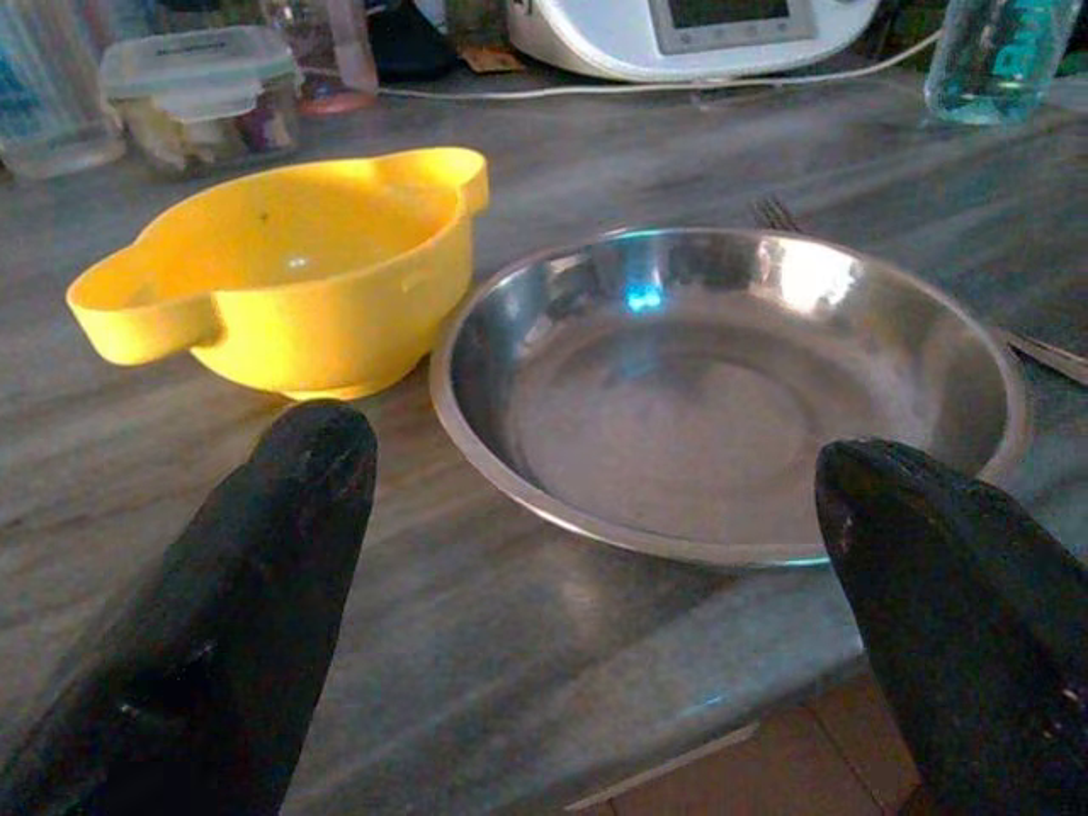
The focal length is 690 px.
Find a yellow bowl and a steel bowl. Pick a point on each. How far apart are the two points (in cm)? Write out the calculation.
Yellow bowl: at (228, 267), depth ≈ 25.0 cm
Steel bowl: at (648, 383), depth ≈ 23.2 cm
Difference in the image plane ≈ 15.5 cm
Depth difference = 25.0 - 23.2 = 1.8 cm
Straight-line distance = sqrt(difference in the image plane^2 + depth difference^2) = sqrt(15.5^2 + 1.8^2) = 15.6 cm
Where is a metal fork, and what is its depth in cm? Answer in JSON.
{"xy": [772, 213], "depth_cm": 33.8}
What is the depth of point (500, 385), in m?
0.216
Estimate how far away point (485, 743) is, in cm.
14.1
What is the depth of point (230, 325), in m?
0.188
